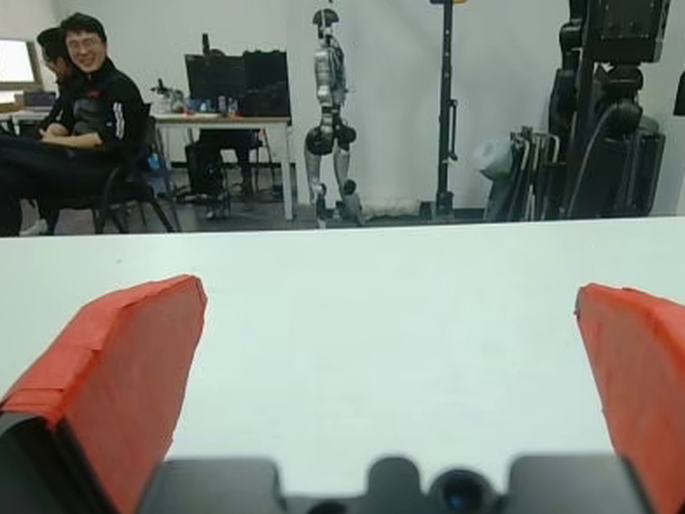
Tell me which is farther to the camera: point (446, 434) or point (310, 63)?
point (310, 63)

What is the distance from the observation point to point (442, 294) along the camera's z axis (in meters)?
0.459

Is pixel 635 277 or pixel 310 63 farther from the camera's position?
pixel 310 63

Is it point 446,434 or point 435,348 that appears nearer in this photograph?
point 446,434

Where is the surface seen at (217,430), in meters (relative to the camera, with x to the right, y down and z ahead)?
(-0.064, 0.089, 0.267)

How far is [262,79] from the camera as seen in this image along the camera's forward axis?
4.201 metres

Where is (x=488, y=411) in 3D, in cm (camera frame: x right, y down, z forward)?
(7.9, 8.3, 27.1)

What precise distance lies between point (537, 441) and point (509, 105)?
3.797 metres

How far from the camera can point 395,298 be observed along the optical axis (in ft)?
1.484

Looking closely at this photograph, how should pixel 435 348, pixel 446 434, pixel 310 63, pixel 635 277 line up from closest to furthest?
pixel 446 434, pixel 435 348, pixel 635 277, pixel 310 63

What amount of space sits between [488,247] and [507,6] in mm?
3474

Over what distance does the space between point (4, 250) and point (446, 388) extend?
1.936ft

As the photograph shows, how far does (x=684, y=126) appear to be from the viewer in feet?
8.712

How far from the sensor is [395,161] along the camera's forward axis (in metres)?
3.986

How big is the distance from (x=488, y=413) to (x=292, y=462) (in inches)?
4.24

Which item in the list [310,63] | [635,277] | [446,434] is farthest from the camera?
[310,63]

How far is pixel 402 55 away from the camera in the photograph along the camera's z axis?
3.798 metres

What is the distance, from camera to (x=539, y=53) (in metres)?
3.589

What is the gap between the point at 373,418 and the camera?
0.269 metres

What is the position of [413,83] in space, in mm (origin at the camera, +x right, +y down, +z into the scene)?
(496, -1181, 3825)

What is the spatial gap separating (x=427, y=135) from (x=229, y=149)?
1.545 m

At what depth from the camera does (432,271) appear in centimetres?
52.5

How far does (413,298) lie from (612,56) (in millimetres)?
2180
